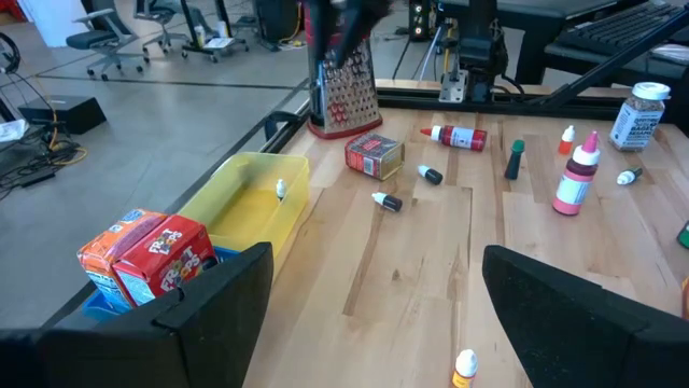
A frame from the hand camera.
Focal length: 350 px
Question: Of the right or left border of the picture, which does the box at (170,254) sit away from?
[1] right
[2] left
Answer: [1]

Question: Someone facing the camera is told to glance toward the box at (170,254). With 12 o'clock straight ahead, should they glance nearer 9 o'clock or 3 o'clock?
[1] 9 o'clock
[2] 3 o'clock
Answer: [2]

